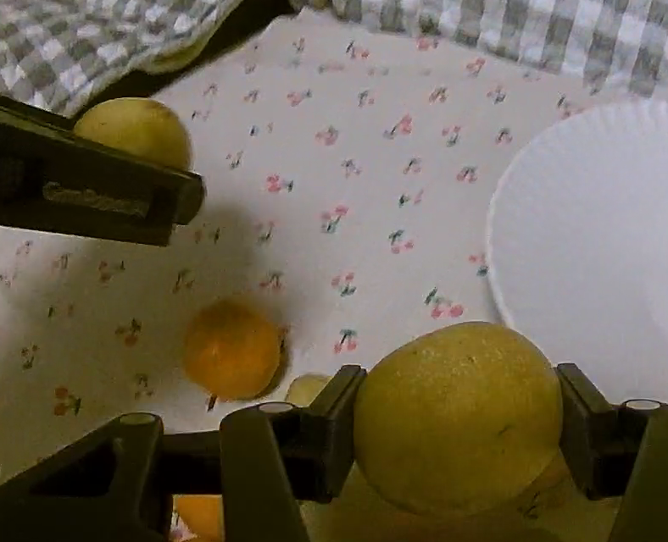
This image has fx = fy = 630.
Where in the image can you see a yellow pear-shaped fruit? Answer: <459, 416>
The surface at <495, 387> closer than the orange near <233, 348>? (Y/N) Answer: Y
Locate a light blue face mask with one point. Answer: The camera can't see the light blue face mask from here.
